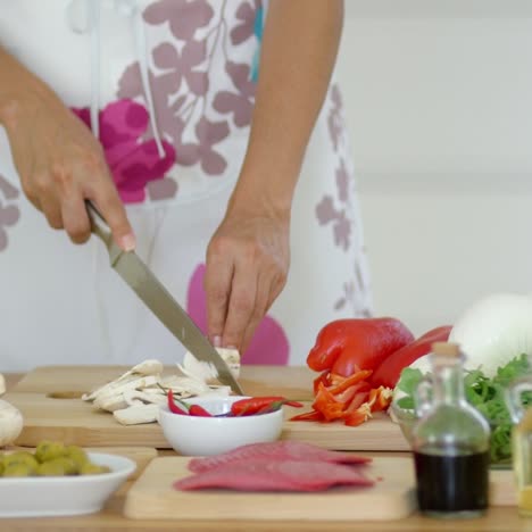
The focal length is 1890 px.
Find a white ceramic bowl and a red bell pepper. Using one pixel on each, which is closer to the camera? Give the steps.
White ceramic bowl: at (217, 427), depth ≈ 185.0 cm
Red bell pepper: at (357, 345), depth ≈ 214.9 cm
Depths: 185.0 < 214.9
Closer to the camera: white ceramic bowl
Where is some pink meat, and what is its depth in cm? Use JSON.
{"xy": [276, 476], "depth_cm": 166.9}
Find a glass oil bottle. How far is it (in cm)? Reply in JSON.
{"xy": [450, 442], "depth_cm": 161.5}
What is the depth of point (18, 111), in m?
2.29
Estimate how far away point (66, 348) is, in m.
2.60
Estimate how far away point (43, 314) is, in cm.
256.8
